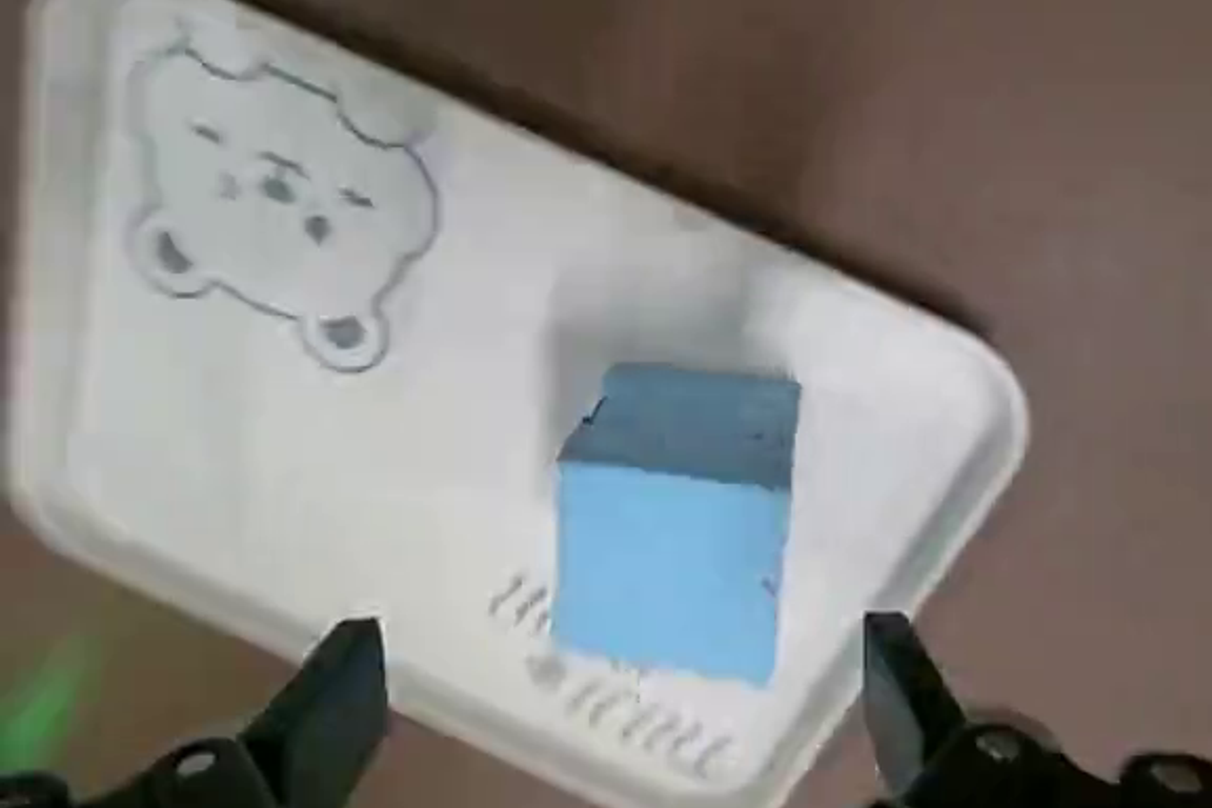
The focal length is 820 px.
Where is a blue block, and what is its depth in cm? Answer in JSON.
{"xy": [668, 558], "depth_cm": 21.0}
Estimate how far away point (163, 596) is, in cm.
34.2
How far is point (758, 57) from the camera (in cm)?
22.5
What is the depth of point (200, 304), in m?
0.29
